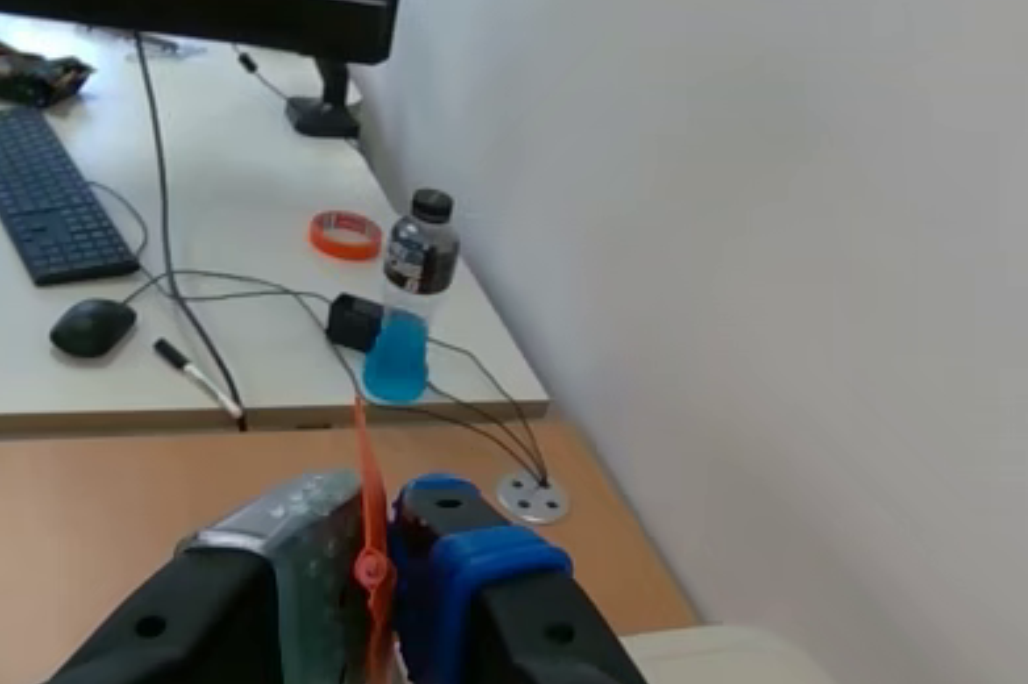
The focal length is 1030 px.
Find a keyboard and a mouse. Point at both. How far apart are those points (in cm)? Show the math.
Keyboard: at (59, 224), depth ≈ 115.9 cm
Mouse: at (93, 324), depth ≈ 101.7 cm
Gap in the image plane ≈ 16.6 cm
Depth gap = 115.9 - 101.7 = 14.2 cm
Distance = sqrt(gap in the image plane^2 + depth gap^2) = sqrt(16.6^2 + 14.2^2) = 21.8 cm
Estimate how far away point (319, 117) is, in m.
1.527
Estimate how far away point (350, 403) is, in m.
1.055
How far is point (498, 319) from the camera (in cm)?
125.6
